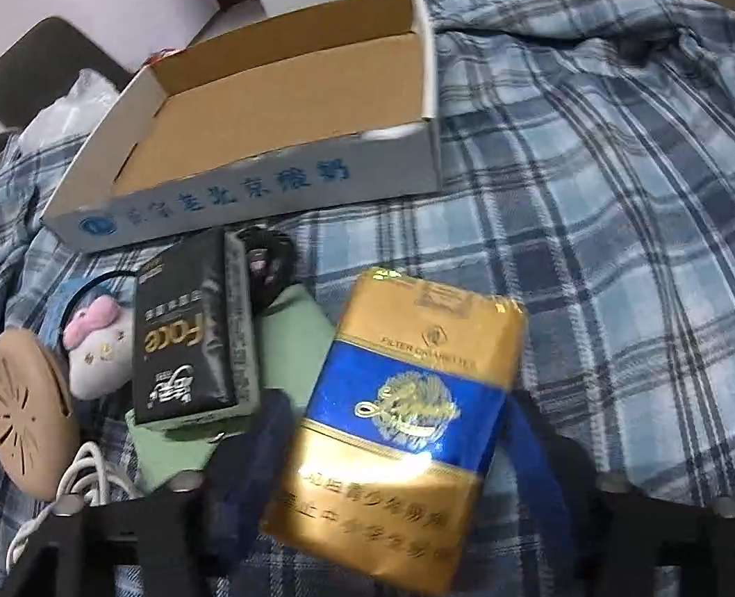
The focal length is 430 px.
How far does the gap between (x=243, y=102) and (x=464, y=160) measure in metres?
0.18

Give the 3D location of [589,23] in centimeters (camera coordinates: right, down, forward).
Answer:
(13.8, -17.5, 20.2)

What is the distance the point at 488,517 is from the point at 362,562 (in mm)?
41

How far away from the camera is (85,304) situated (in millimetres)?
186

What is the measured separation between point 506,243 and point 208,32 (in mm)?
3795

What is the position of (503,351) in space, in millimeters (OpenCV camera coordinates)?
(35, 14, 107)

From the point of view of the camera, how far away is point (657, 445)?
0.10 m

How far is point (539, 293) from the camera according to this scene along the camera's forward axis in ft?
0.47

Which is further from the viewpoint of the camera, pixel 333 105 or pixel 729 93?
pixel 333 105

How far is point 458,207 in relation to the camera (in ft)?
0.57

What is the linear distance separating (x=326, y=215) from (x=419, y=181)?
4.5cm

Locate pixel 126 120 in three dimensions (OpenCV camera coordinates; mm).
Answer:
(-193, -138, 278)

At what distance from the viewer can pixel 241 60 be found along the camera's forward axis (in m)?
0.30

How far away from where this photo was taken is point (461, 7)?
0.30m

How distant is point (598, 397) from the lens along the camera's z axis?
116 millimetres

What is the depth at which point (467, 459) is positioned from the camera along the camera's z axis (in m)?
0.10

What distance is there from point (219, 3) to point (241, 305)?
4318 millimetres

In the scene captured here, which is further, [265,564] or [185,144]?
[185,144]

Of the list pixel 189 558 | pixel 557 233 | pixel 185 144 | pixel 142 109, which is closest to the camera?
pixel 189 558

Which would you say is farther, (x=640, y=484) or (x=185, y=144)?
(x=185, y=144)

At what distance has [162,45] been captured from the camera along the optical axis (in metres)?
2.43

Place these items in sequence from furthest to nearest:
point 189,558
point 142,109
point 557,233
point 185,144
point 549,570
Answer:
point 142,109, point 185,144, point 557,233, point 549,570, point 189,558

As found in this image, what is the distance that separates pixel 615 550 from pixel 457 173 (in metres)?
0.17
